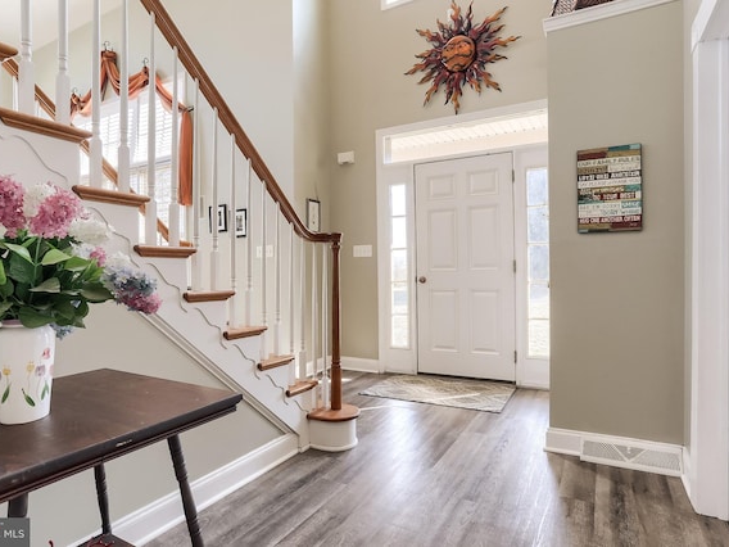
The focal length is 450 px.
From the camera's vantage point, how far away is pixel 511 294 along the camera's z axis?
12.9 feet

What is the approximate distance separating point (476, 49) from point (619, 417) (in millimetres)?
3205

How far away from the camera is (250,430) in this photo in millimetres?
2188

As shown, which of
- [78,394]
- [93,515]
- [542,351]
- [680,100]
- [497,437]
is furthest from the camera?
[542,351]

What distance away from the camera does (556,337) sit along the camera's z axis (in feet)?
8.23

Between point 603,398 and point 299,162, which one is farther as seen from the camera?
point 299,162

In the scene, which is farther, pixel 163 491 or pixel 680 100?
pixel 680 100

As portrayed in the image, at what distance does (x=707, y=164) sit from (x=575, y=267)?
74cm

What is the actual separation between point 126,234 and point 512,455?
2.22 meters

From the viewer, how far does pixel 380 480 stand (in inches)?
86.3

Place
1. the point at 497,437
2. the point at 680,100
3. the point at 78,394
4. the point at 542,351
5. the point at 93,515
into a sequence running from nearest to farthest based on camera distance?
1. the point at 78,394
2. the point at 93,515
3. the point at 680,100
4. the point at 497,437
5. the point at 542,351

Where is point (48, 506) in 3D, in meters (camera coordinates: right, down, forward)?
(-1.02, 0.75, 1.42)

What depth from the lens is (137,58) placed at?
16.1ft

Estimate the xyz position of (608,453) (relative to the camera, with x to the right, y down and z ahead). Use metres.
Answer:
(1.27, 0.94, 2.37)

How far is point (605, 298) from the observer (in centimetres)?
240

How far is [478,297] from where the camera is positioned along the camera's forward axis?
13.4ft

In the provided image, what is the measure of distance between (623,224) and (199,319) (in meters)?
2.12

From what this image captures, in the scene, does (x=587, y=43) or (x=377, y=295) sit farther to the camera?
(x=377, y=295)

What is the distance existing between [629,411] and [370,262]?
8.74 feet

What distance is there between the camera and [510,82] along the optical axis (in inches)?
152

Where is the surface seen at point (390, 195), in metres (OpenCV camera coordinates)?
(0.26, -0.77, 4.45)

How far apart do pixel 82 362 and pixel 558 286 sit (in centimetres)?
227

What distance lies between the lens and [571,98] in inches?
96.4
